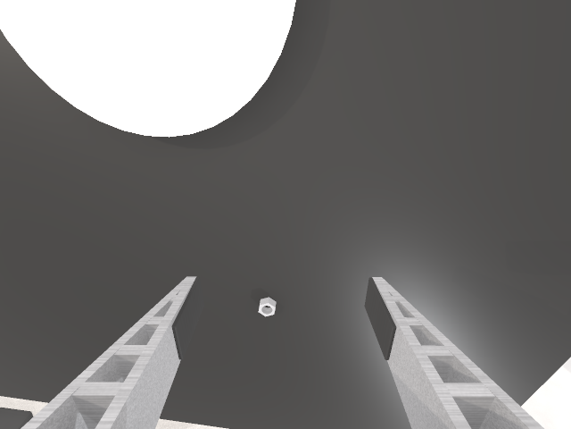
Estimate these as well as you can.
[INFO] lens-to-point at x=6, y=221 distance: 23.5 cm.
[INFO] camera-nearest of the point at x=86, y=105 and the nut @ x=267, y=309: The point at x=86, y=105.
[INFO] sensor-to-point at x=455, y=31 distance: 16.8 cm.
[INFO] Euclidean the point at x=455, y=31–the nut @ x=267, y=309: 26.9 cm.
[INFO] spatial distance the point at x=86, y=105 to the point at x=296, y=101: 14.0 cm.
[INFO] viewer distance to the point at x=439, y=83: 18.0 cm.
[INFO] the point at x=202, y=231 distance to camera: 23.4 cm.
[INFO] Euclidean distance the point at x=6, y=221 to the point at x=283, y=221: 24.8 cm.
